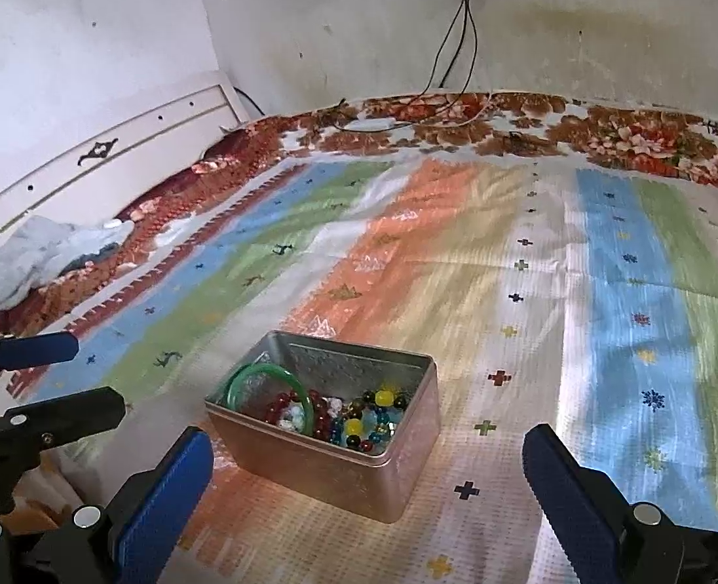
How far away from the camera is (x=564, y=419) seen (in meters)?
0.262

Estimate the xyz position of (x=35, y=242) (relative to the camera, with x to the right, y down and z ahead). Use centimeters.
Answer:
(-71.7, -12.8, 67.7)

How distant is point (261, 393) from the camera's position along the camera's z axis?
311 millimetres

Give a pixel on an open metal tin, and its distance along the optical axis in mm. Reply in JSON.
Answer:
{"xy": [336, 478], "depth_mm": 219}

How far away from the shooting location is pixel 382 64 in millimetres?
1106

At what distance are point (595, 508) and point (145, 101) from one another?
1.391 meters

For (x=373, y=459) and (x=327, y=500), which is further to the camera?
(x=327, y=500)

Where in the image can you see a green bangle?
[263,370]

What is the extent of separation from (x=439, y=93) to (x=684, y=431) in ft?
3.626

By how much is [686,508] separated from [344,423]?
260 mm

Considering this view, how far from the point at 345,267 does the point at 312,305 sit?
83mm

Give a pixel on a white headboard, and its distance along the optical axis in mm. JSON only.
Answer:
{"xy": [113, 164], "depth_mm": 960}

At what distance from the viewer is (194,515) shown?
0.243 meters

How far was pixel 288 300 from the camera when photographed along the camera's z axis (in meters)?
0.468

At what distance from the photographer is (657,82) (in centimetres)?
76.6

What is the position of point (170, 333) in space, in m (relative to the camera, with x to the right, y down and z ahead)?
(-0.230, 0.047, 0.453)

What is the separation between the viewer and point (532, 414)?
272 mm

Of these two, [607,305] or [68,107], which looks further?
[68,107]

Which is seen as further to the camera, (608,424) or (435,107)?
(435,107)

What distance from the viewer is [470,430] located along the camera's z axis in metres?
0.277
